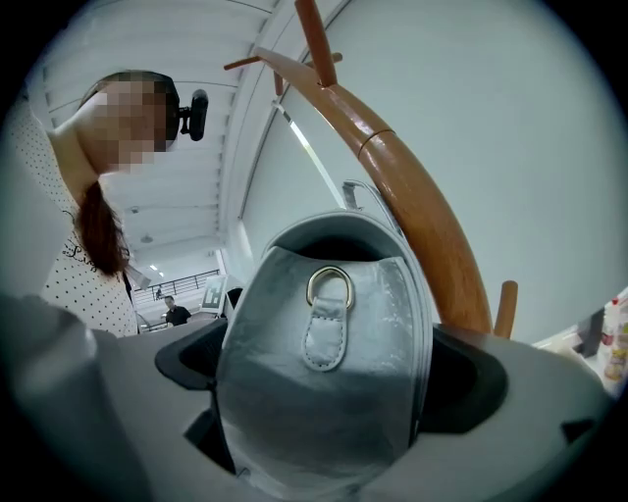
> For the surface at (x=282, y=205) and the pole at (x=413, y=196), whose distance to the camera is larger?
surface at (x=282, y=205)
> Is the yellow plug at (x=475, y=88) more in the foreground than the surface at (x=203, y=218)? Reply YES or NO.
Yellow plug not found.
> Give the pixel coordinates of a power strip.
No power strip in this image.
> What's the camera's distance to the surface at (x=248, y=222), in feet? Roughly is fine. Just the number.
6
